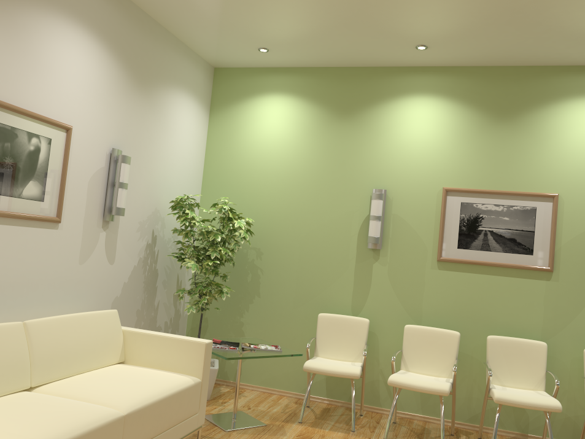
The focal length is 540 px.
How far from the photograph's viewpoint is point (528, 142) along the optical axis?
4.95 metres

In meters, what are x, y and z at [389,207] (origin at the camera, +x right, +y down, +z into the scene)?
(0.94, -0.12, 5.27)

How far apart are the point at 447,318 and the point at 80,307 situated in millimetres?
3181

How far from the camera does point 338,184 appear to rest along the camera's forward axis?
5.44 meters

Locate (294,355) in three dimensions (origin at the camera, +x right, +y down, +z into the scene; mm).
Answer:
(20, 1099, 4412)

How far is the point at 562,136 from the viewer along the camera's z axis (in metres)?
4.87

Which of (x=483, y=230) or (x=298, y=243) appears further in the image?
(x=298, y=243)

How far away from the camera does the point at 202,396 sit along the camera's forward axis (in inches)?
152

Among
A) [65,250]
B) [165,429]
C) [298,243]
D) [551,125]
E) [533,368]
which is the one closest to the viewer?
[165,429]

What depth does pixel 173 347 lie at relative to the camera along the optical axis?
3.94 meters

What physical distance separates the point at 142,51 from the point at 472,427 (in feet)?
14.4

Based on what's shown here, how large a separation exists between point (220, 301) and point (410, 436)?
91.1 inches

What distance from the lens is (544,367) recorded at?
15.0ft

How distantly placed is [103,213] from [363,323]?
2.51m

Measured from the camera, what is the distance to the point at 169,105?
5.13 m

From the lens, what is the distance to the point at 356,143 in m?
5.42

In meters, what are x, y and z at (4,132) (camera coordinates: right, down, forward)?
(-1.77, -0.53, 3.35)

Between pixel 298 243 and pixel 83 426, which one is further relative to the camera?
pixel 298 243

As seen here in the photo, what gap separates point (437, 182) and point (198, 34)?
2625 millimetres

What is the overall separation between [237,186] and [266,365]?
1868 millimetres

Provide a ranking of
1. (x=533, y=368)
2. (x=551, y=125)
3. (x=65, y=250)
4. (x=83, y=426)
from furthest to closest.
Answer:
(x=551, y=125) > (x=533, y=368) > (x=65, y=250) > (x=83, y=426)

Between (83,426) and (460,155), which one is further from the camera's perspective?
(460,155)

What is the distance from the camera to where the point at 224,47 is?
209 inches
